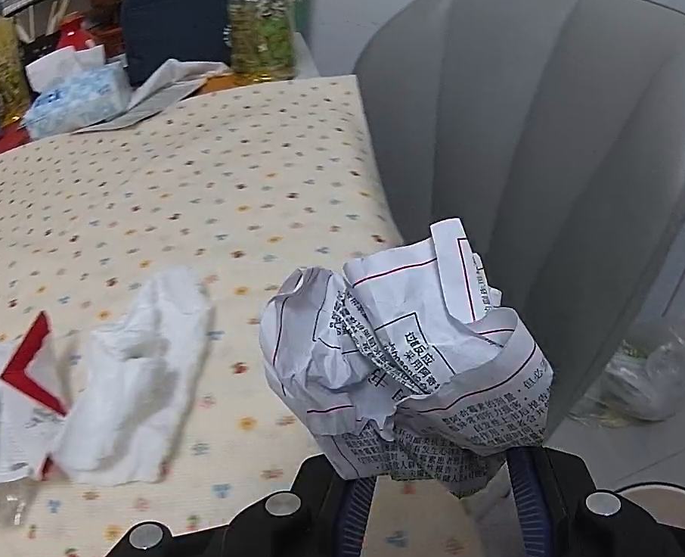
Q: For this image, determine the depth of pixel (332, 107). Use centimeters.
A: 47.8 cm
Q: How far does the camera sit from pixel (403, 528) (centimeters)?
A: 15.6 cm
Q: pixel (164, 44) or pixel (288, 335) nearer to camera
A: pixel (288, 335)
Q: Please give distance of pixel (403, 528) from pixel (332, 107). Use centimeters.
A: 42.6 cm
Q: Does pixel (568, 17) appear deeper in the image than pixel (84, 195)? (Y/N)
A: Y
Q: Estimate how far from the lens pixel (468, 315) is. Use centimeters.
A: 8.8 cm
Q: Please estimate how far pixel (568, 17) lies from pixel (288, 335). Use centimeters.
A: 54.5 cm
